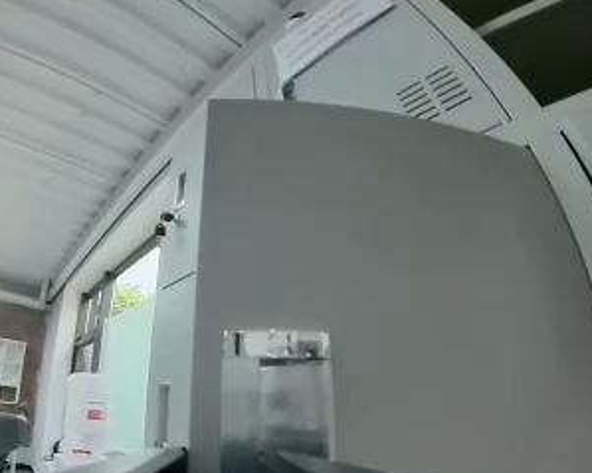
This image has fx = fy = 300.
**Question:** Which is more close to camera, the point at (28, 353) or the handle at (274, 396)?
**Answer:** the handle at (274, 396)

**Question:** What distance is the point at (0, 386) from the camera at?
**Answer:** 2.45 m

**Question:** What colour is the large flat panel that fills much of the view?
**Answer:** Grey

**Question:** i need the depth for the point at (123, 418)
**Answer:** 1.87 m

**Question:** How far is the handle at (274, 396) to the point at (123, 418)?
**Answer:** 2.65 m

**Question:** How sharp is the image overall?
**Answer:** It is rather soft and slightly blurry, with little fine detail.

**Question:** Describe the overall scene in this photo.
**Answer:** A large, plain grey panel fills much of the view, with pale grey metal cabinets beside and behind it. To the left is a window with greenery outside, under a pale, ribbed ceiling. A shiny, clear-looking piece is in front of the panel near the bottom, and parts of a dark gripper show at the lower edge.

